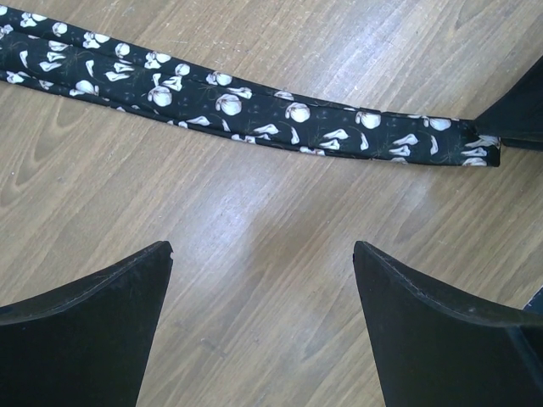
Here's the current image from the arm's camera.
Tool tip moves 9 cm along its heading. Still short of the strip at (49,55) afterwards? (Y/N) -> Y
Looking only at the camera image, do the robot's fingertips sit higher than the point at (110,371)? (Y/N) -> Y
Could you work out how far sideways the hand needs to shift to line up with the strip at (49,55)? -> left 17.6 cm
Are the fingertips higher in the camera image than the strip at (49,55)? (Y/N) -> N
